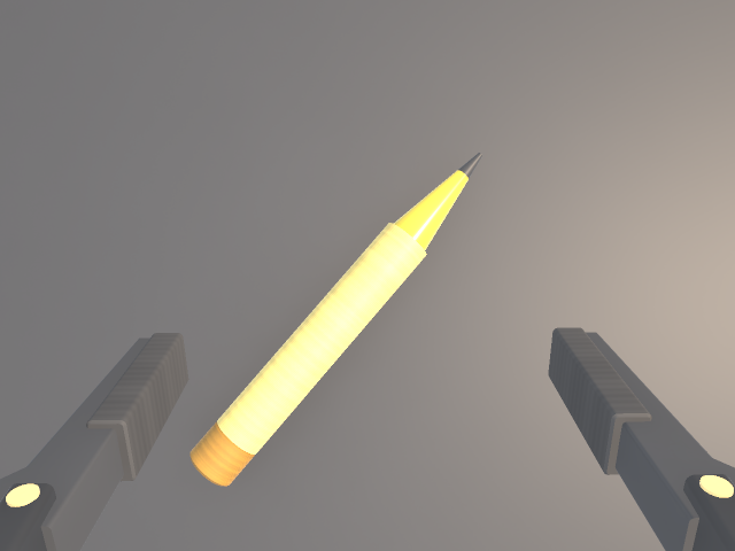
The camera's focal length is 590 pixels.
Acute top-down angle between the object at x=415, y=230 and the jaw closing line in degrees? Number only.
49

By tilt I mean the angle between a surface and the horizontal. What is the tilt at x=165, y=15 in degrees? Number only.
0

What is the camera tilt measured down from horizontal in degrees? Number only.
85

